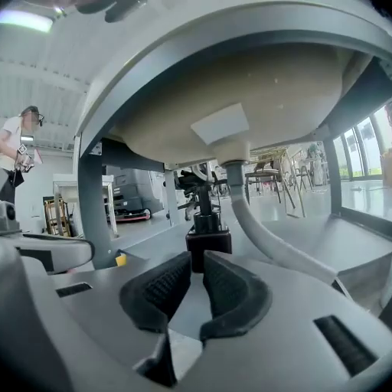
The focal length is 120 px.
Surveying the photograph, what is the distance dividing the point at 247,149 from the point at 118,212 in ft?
5.161

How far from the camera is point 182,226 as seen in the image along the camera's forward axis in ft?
1.606

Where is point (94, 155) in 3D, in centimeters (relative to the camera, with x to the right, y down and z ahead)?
(-26.9, -10.5, 24.1)

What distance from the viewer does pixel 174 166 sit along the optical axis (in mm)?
517

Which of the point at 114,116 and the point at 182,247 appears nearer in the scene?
the point at 114,116

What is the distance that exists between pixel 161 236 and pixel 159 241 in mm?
41

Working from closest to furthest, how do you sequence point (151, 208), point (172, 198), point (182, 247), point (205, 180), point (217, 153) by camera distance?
point (217, 153)
point (182, 247)
point (172, 198)
point (205, 180)
point (151, 208)

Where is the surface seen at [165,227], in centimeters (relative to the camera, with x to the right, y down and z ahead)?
(-12.6, 13.3, 46.8)

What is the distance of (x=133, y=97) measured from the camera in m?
0.110

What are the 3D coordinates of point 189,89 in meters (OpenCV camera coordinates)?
(-0.009, -0.135, 0.115)

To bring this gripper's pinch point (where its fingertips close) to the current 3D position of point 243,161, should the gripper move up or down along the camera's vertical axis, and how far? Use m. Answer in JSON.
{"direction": "up", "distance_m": 0.121}

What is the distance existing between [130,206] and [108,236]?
120.0 cm

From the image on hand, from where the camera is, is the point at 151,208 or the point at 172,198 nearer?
the point at 172,198

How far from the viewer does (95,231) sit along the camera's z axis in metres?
0.231

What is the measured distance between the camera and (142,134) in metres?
0.193

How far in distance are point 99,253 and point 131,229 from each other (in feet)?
2.924

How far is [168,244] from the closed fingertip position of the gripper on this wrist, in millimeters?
239

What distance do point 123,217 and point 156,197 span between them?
59.0 cm

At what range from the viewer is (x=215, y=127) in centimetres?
17.6

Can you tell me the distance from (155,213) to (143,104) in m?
1.709

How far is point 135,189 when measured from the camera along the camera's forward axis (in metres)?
1.330

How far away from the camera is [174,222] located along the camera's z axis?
0.514m

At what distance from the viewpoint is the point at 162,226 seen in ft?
1.505

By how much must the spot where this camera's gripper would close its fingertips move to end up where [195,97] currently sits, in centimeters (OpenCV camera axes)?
(0.4, -18.3, 1.8)

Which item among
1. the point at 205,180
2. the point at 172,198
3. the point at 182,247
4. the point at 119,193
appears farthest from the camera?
the point at 119,193

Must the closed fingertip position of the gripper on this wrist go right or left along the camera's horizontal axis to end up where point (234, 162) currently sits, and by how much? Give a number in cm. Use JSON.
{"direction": "right", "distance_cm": 8.2}

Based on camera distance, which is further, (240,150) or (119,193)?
(119,193)
